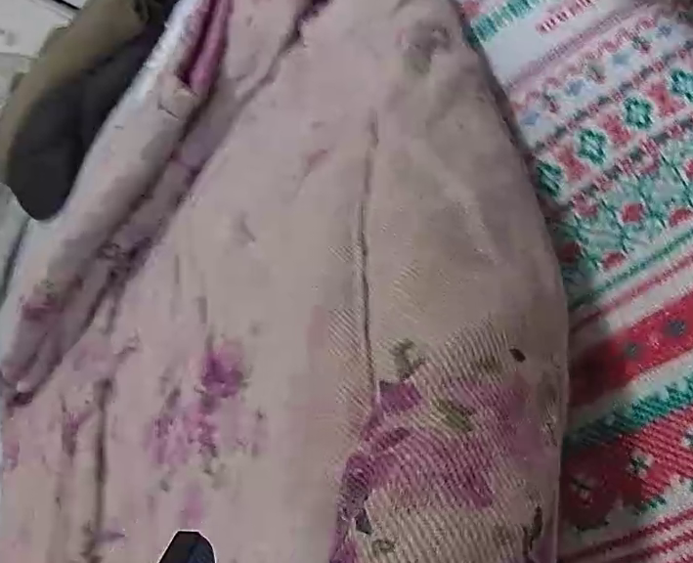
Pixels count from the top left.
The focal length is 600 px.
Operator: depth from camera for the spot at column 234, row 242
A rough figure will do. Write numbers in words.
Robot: Twenty-nine centimetres
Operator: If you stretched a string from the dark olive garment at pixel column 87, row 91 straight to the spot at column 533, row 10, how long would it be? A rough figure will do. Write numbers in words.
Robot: Ninety-eight centimetres
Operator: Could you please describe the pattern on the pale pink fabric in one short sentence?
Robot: It has a floral pattern with purple-pink flowers and touches of green.
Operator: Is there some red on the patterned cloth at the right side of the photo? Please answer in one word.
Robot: Yes
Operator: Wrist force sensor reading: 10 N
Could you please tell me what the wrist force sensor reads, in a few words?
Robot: It reads 10 N.
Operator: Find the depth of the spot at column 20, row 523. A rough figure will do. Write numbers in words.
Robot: Forty-one centimetres
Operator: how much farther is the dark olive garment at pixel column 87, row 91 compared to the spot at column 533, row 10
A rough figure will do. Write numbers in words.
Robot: Seventy-eight centimetres
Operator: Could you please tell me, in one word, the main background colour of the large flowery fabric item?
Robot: Pink
